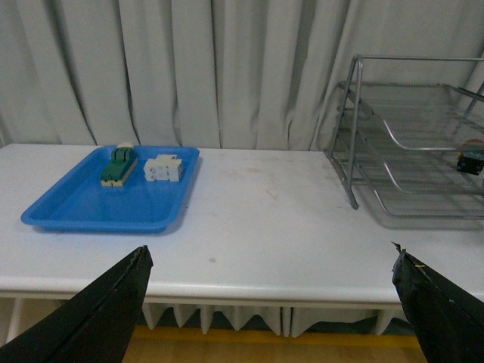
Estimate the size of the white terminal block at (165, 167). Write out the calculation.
Actual size: about 8.2 cm
Edges: (144, 167), (182, 168)
Size in pixels = sqrt((182 - 144)^2 + (168 - 167)^2) = 38 px
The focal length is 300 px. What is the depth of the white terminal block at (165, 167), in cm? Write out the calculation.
Distance = focal length * actual size / size in pixels = 300 * 8.2 / 38 = 64.7 cm
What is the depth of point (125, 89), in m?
0.707
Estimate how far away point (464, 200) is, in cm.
60.7
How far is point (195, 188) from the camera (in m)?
0.640
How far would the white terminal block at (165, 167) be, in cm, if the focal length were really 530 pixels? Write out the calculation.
Distance = focal length * actual size / size in pixels = 530 * 8.2 / 38 = 114.4 cm
